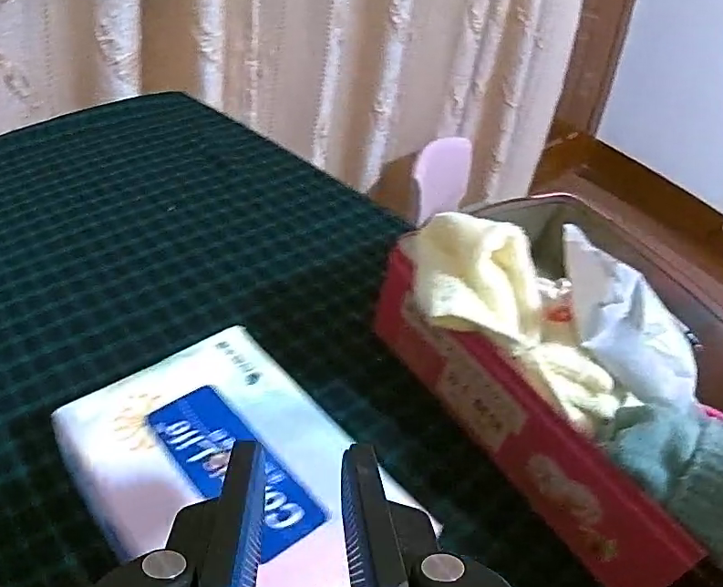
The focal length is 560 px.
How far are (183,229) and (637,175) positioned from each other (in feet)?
8.071

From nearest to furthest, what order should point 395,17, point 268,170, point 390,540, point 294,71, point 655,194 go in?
point 390,540 → point 268,170 → point 294,71 → point 395,17 → point 655,194

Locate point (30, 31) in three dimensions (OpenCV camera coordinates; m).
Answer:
(-0.392, -0.328, 0.545)

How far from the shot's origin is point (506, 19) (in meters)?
1.183

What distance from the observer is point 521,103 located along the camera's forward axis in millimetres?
1339

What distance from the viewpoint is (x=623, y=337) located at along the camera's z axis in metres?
0.228

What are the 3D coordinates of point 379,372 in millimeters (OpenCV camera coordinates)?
(10, 42, 302)

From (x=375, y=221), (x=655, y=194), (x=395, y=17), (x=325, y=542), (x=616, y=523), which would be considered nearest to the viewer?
(x=325, y=542)

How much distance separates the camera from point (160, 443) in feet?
0.604

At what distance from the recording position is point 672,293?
0.341 metres

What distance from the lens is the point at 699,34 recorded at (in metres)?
1.860

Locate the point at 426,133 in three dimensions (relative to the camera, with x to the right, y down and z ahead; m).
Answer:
(0.142, -0.341, 1.165)

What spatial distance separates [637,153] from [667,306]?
91.21 inches

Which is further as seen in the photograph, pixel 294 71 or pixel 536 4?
pixel 536 4

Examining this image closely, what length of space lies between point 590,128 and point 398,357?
2387mm

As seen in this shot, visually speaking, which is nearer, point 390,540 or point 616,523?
point 390,540

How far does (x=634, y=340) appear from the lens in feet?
0.746

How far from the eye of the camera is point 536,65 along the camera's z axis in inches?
50.62

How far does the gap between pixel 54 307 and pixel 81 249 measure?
5.9 cm

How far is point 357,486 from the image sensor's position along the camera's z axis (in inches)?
4.03

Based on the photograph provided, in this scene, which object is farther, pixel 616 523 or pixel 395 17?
pixel 395 17

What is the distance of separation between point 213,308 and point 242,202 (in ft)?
0.395

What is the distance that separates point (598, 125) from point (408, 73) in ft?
5.614
